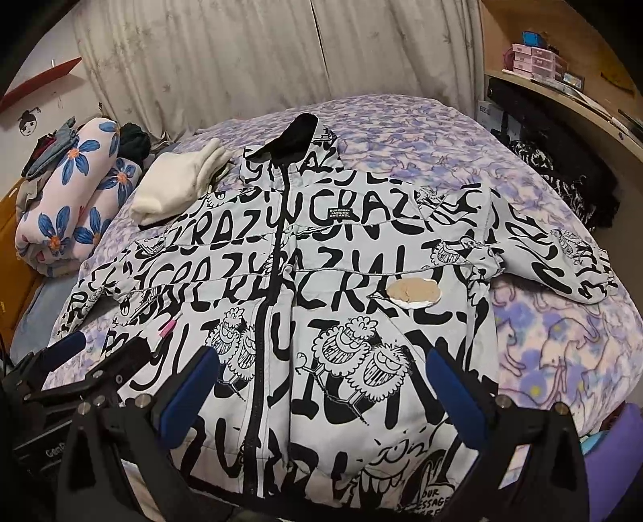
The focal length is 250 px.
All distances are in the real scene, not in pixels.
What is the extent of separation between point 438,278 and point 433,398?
165 millimetres

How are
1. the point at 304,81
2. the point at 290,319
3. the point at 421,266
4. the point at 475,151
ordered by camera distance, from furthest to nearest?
1. the point at 304,81
2. the point at 475,151
3. the point at 421,266
4. the point at 290,319

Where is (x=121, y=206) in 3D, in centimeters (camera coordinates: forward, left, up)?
(76.4, 86.0, 29.8)

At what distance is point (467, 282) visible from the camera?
280mm

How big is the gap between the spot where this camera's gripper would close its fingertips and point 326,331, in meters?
0.130

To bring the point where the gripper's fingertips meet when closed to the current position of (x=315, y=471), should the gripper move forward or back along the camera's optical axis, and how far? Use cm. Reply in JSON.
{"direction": "forward", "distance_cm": 3.3}

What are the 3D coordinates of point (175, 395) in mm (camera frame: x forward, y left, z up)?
(70, 53, -43)

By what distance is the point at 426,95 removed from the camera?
1.035 m

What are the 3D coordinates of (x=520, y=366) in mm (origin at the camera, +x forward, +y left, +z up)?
(201, -228, -103)

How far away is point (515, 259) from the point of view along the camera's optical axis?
253 millimetres

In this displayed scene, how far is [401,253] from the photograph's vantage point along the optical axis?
0.355 metres

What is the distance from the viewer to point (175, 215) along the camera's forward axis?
592 millimetres

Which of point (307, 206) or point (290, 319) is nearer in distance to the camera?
point (290, 319)

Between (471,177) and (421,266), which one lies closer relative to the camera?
(421,266)

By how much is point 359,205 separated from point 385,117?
579 mm

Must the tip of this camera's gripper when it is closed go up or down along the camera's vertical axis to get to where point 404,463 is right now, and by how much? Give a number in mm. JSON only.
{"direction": "down", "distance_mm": 120}

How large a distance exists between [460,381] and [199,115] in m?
1.704

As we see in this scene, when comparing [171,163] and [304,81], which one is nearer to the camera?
[171,163]

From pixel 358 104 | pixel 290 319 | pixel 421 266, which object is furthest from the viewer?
pixel 358 104

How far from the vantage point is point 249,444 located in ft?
0.614

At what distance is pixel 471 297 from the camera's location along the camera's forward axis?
26.9cm

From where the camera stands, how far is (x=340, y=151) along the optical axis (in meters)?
0.621

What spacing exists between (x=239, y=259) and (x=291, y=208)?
0.507 ft

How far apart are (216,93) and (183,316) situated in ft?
4.650

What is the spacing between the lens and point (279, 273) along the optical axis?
0.375 metres

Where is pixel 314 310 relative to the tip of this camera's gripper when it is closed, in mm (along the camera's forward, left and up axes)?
(155, 11, -3)

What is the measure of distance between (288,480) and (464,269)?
31.8cm
